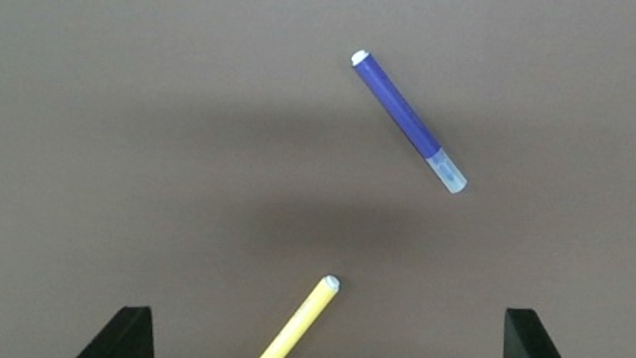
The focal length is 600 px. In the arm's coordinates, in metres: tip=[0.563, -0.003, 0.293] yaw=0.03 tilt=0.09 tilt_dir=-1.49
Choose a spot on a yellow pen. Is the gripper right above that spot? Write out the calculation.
Yellow pen: pixel (326, 289)
Where the gripper would land: (352, 109)
Gap right in the picture ~ -0.023 m
Gap up in the picture ~ -0.142 m
Picture right, in the arm's axes = (cos(yaw), sin(yaw)) = (cos(0.03), sin(0.03)) = (1.000, 0.030)
Picture up, in the arm's axes = (-sin(yaw), cos(yaw)) = (-0.030, 1.000)
Move = gap right * picture right + gap up * picture up = -0.023 * (1.000, 0.030) + (-0.142) * (-0.030, 1.000) = (-0.019, -0.143) m
Goal = tip + move = (0.563, -0.003) + (-0.019, -0.143) = (0.544, -0.146) m
Length of the move = sqrt((-0.019)**2 + (-0.143)**2) = 0.144 m
Lined up (within 0.02 m)? 0.144 >= 0.02, so no
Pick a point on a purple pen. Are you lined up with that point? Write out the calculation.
Purple pen: pixel (364, 63)
Where the gripper would land: (352, 109)
Gap right in the picture ~ 0.011 m
Gap up in the picture ~ 0.036 m
Picture right, in the arm's axes = (cos(yaw), sin(yaw)) = (cos(0.03), sin(0.03)) = (1.000, 0.030)
Picture up, in the arm's axes = (-sin(yaw), cos(yaw)) = (-0.030, 1.000)
Move = gap right * picture right + gap up * picture up = 0.011 * (1.000, 0.030) + 0.036 * (-0.030, 1.000) = (0.010, 0.036) m
Goal = tip + move = (0.563, -0.003) + (0.010, 0.036) = (0.573, 0.033) m
Length of the move = sqrt(0.010**2 + 0.036**2) = 0.037 m
Lined up (within 0.02 m)? 0.037 >= 0.02, so no
